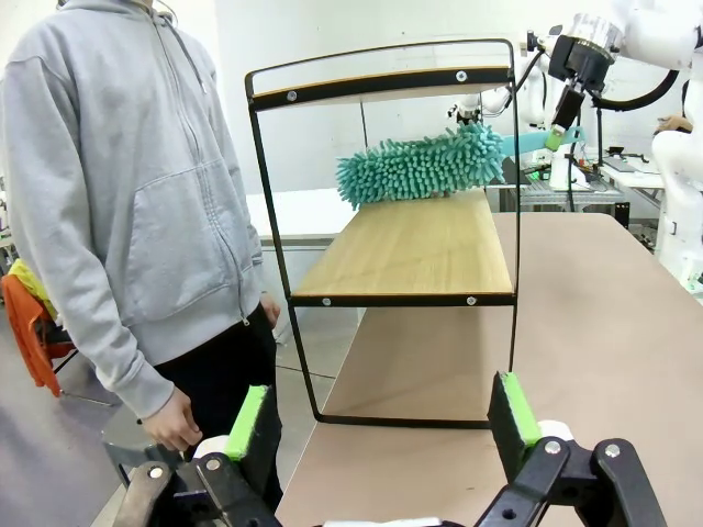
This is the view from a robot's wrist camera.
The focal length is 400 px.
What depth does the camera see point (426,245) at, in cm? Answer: about 43.2 centimetres
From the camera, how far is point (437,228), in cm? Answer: about 48.0 centimetres
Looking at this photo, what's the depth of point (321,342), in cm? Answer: about 211.8 centimetres
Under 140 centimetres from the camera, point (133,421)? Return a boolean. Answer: true
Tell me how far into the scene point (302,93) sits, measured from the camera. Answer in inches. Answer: about 11.1 inches
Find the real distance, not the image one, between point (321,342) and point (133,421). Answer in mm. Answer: about 1179 millimetres
